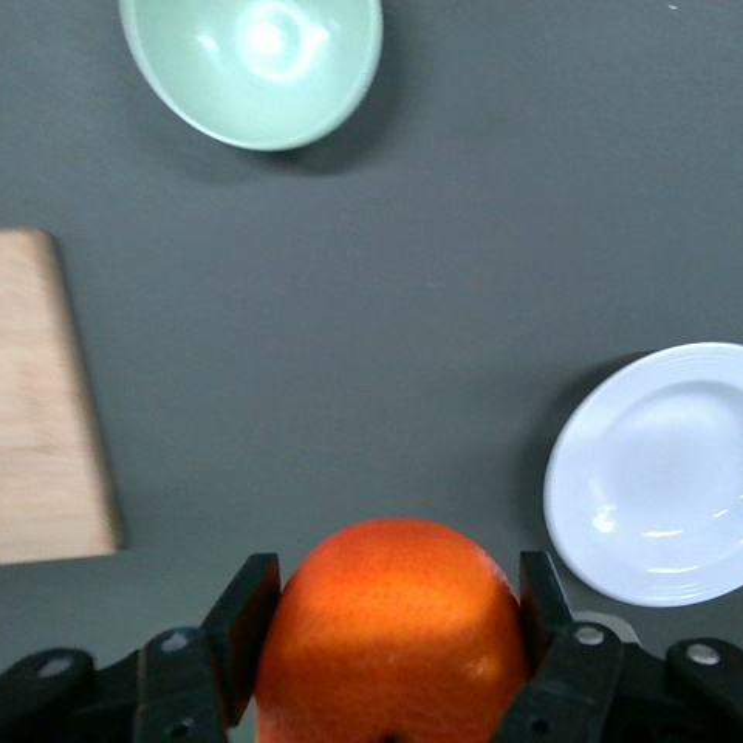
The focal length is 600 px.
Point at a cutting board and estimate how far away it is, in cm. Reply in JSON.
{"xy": [22, 472], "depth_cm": 42.6}
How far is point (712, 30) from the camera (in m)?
0.39
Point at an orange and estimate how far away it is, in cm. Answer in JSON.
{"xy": [393, 643], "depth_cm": 11.8}
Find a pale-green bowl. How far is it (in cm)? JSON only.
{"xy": [263, 73], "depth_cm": 36.9}
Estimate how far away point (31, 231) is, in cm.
38.5
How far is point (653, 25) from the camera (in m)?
0.39
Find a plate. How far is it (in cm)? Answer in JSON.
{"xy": [689, 465], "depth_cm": 47.6}
